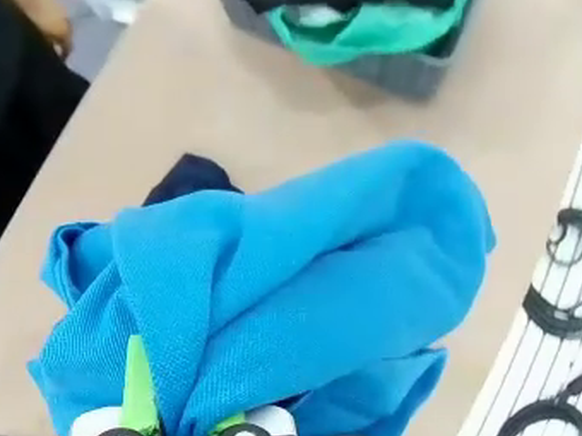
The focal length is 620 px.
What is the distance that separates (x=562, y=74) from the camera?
2.419 ft

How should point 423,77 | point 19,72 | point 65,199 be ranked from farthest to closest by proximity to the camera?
1. point 19,72
2. point 65,199
3. point 423,77

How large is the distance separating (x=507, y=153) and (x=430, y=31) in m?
0.202

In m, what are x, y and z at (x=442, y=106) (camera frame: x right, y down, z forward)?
(0.187, -0.134, 0.734)

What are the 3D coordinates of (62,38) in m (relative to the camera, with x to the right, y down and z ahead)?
(-0.365, -0.291, 0.922)

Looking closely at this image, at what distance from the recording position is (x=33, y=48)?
2.689ft

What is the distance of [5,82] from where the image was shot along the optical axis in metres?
0.755

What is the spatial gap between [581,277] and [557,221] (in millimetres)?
88

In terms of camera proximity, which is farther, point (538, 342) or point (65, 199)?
point (538, 342)

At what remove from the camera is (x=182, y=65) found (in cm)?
76.1

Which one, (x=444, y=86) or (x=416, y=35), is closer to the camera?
(x=416, y=35)

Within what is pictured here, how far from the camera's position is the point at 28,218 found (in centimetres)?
72.4

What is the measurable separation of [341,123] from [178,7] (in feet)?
0.886

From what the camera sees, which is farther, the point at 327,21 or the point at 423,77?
the point at 423,77

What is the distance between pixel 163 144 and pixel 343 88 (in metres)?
0.230

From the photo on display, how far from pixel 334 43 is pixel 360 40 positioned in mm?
27

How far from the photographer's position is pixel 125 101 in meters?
0.753

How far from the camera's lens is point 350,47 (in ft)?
1.922

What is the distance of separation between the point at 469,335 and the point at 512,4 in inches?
17.05

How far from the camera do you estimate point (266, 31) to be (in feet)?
2.412

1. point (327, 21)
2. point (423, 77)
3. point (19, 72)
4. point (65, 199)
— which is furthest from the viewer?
point (19, 72)

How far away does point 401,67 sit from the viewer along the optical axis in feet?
2.195

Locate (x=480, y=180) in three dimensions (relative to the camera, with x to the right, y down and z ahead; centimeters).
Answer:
(22.5, -4.3, 71.3)
